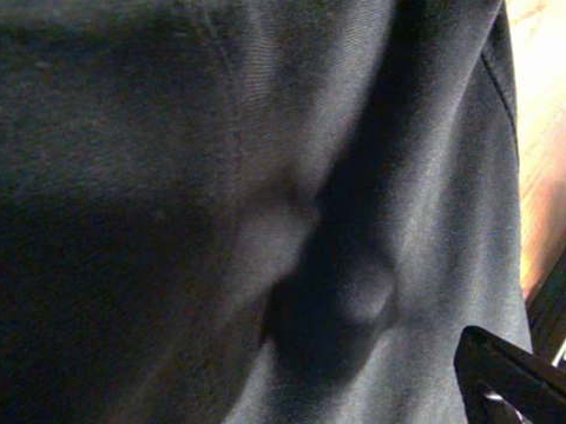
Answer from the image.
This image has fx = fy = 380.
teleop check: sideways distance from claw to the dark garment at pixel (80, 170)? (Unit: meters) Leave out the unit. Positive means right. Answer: -0.037
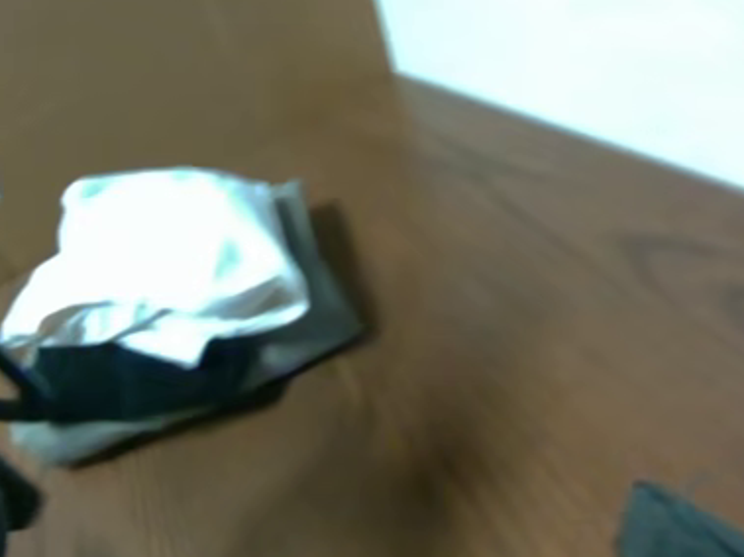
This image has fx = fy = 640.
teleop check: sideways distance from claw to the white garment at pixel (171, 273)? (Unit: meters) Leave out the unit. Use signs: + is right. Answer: -0.106
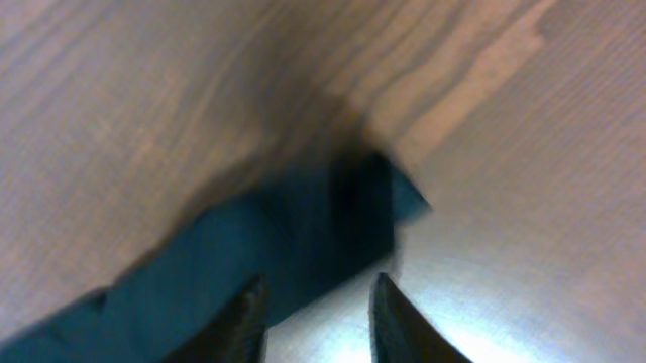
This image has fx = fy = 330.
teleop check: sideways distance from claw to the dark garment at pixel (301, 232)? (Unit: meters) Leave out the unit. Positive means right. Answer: -0.011
